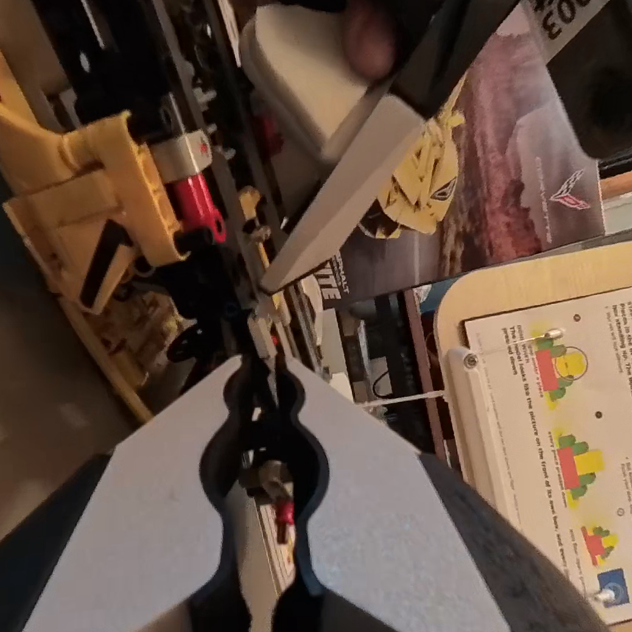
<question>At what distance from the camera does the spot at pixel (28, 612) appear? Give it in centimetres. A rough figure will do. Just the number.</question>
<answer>6</answer>
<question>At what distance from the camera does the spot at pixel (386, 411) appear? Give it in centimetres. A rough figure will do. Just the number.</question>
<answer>236</answer>
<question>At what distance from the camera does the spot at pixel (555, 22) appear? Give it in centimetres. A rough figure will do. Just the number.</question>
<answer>23</answer>
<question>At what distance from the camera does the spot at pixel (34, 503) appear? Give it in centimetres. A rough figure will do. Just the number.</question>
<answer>12</answer>
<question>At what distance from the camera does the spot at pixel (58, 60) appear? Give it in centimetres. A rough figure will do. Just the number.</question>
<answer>11</answer>
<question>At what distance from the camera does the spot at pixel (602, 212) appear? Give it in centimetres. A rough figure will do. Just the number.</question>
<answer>47</answer>
